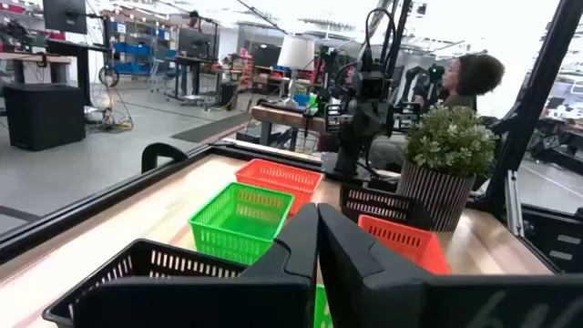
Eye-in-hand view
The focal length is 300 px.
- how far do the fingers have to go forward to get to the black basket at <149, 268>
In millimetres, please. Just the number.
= 158
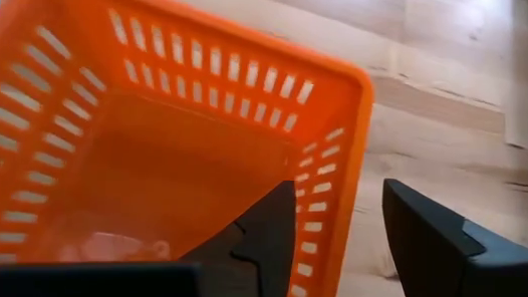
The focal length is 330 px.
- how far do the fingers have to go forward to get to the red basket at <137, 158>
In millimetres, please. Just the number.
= 32
